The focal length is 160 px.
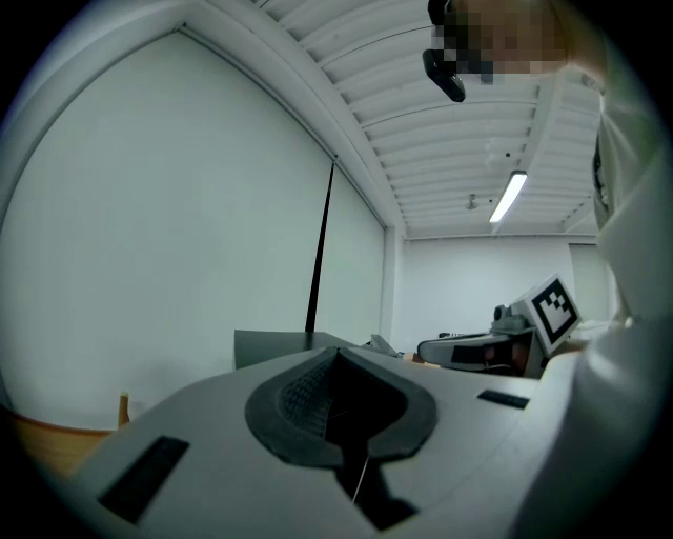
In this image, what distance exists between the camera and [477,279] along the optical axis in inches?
110.74

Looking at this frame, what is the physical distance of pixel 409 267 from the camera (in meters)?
3.495

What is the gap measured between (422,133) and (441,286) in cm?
297.5

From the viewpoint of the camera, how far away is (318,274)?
1.243 meters

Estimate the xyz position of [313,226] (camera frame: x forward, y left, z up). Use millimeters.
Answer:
(1219, 177, 336)

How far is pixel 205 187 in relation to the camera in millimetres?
560

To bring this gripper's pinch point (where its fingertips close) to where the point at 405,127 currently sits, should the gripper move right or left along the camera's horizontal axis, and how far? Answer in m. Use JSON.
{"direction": "right", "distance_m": 0.715}

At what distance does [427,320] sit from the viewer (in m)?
3.118

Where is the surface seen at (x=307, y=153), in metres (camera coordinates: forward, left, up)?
(1.138, 0.239, 0.970)

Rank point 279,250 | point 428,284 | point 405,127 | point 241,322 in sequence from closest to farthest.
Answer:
point 241,322, point 279,250, point 405,127, point 428,284

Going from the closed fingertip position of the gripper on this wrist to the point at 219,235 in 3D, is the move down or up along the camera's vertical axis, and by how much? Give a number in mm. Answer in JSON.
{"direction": "up", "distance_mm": 214}

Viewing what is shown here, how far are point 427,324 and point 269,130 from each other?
3.979 m

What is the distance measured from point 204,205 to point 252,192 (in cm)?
28.3

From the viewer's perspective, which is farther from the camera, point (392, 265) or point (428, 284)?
point (428, 284)

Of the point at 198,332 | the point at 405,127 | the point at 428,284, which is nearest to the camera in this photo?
the point at 198,332

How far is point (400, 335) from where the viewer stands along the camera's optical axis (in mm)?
3203

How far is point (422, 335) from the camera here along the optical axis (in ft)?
10.158

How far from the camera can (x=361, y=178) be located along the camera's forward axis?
1.764 meters

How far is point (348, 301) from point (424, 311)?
8.011 feet

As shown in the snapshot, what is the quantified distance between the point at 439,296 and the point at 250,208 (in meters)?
3.711

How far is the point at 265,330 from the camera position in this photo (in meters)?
0.846

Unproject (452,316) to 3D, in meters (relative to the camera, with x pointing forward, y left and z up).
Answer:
(2.910, -2.516, -1.017)

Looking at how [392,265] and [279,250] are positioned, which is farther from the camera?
[392,265]

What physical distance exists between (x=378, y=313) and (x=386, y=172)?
7.100 feet

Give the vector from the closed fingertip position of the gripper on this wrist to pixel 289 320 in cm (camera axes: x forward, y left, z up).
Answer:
(89.6, 31.8, -28.8)

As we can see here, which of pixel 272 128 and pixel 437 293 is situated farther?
pixel 437 293

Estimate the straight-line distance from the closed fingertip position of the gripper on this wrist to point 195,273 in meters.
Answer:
0.752
